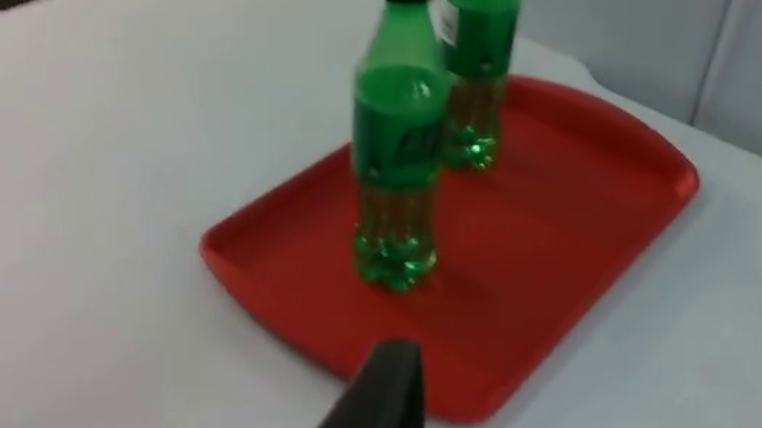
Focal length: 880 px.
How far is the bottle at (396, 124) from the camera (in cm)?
55.0
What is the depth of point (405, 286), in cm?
63.0
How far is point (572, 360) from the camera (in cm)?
59.6
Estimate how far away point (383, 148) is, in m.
0.551
